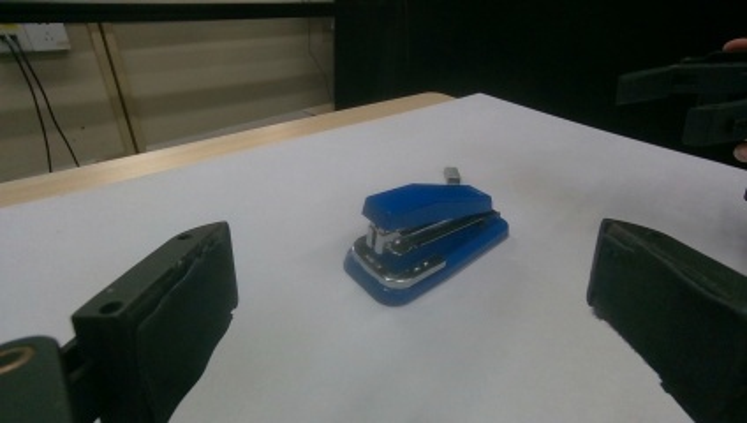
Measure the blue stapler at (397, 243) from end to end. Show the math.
Real span ≈ 11.2 cm
Endpoints: (350, 274), (479, 191)
Apparent span = √((479 − 350)² + (274 − 191)²) = 153 px
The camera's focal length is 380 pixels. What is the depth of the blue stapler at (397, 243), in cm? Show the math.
Distance from the camera = focal length × real span / apparent span = 380 × 11.2 / 153 = 27.8 cm
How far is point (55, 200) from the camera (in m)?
0.311
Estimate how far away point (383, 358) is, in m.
0.206
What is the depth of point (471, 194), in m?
0.278
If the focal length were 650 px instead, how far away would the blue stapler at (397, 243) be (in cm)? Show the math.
Distance from the camera = focal length × real span / apparent span = 650 × 11.2 / 153 = 47.6 cm
